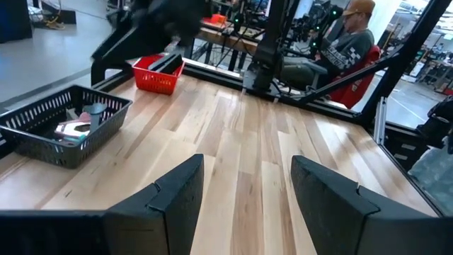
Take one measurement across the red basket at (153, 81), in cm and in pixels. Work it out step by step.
True size ≈ 10.6 cm
Edges: (133, 67), (177, 78)
Apparent size = √((177 − 133)² + (78 − 67)²) = 45 px
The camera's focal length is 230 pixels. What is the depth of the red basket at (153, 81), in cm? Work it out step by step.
Distance = focal length × true size ÷ apparent size = 230 × 10.6 ÷ 45 = 54.2 cm
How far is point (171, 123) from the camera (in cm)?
48.5
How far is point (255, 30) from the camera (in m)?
1.666
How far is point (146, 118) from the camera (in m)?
0.476
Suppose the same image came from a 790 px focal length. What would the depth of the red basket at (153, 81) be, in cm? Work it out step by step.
Distance = focal length × true size ÷ apparent size = 790 × 10.6 ÷ 45 = 186.1 cm
